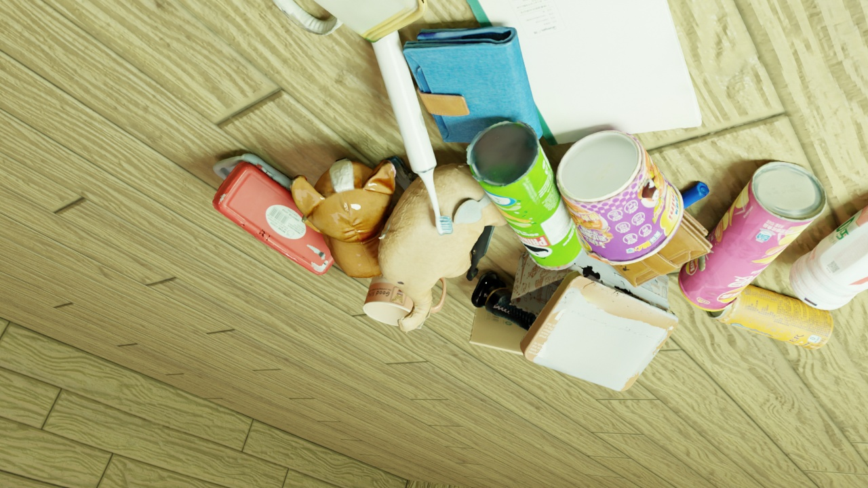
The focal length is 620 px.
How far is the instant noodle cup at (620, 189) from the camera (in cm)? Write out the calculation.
Endpoints: (572, 145), (658, 251)
Actual span ≈ 13.4 cm
Span in pixels = √((658 - 572)² + (251 - 145)²) = 136 px
Depth = focal length · actual span / span in pixels = 620 · 13.4 / 136 = 61.1 cm
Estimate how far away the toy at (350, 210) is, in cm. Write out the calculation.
Endpoints: (349, 160), (350, 277)
Actual span ≈ 14.4 cm
Span in pixels = √((350 - 349)² + (277 - 160)²) = 117 px
Depth = focal length · actual span / span in pixels = 620 · 14.4 / 117 = 76.3 cm
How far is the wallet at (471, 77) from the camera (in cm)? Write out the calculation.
Endpoints: (405, 43), (541, 136)
Actual span ≈ 15.5 cm
Span in pixels = √((541 - 405)² + (136 - 43)²) = 165 px
Depth = focal length · actual span / span in pixels = 620 · 15.5 / 165 = 58.2 cm
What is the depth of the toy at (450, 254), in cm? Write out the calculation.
Endpoints: (498, 210), (398, 326)
Actual span ≈ 18.0 cm
Span in pixels = √((498 - 398)² + (326 - 210)²) = 153 px
Depth = focal length · actual span / span in pixels = 620 · 18.0 / 153 = 72.9 cm
